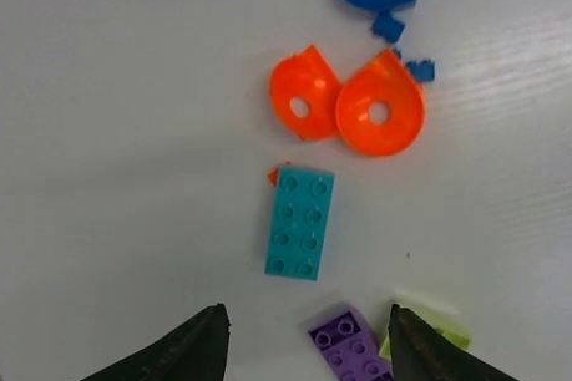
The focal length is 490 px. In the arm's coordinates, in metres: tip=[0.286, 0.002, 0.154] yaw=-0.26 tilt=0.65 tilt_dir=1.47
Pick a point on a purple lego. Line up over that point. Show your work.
Purple lego: pixel (344, 339)
Where the gripper would land: (345, 229)
Offset right in the picture ≈ 0.000 m
Offset up in the picture ≈ -0.064 m
Picture right, in the arm's axes = (cos(yaw), sin(yaw)) = (cos(-0.26), sin(-0.26)) = (0.966, -0.257)
Picture up, in the arm's axes = (-sin(yaw), cos(yaw)) = (0.257, 0.966)
Move = offset right × picture right + offset up × picture up = 0.000 × (0.966, -0.257) + (-0.064) × (0.257, 0.966) = (-0.016, -0.062) m
Target = tip + move = (0.286, 0.002) + (-0.016, -0.062) = (0.270, -0.060) m
Length of the move = √((-0.016)² + (-0.062)²) = 0.064 m
Lined up before moving (within 0.02 m)? 0.064 ≥ 0.02, so no
